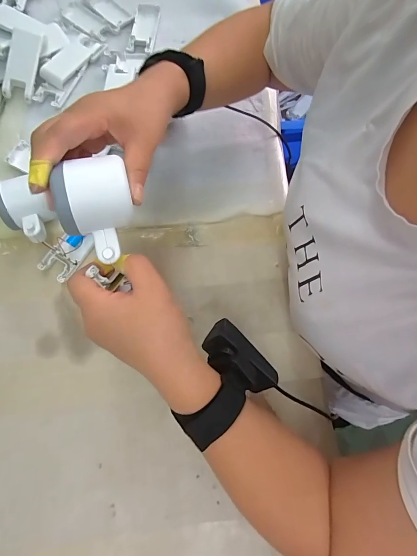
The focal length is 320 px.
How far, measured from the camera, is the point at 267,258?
41.0 centimetres

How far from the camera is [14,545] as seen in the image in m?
0.331

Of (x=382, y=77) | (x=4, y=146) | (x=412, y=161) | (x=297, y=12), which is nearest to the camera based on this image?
(x=412, y=161)

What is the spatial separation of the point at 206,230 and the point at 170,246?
0.174 feet

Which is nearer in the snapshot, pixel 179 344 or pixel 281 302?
pixel 179 344

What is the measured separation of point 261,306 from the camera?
0.395 meters

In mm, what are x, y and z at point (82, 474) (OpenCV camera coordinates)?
(-131, 200, 348)

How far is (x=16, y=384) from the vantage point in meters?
0.365

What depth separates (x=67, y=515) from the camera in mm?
340

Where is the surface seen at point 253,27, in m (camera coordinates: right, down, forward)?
(0.047, -0.268, 0.311)

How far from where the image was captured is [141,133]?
0.253 meters

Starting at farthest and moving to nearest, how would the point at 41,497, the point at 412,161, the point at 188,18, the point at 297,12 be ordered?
the point at 188,18 > the point at 41,497 > the point at 297,12 > the point at 412,161

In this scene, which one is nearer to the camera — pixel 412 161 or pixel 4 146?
pixel 412 161

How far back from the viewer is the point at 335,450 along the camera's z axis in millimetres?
344

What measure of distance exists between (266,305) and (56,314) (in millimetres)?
254

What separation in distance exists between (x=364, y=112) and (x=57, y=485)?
0.453 metres

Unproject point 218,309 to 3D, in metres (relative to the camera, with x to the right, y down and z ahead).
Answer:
(0.012, 0.034, 0.393)

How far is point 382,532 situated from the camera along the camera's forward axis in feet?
0.717

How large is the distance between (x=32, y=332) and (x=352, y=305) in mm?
344

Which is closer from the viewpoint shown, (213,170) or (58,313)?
(58,313)

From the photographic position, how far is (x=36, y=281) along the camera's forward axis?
0.387 m

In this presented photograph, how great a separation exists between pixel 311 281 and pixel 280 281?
0.133 metres

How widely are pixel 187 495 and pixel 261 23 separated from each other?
0.498 metres
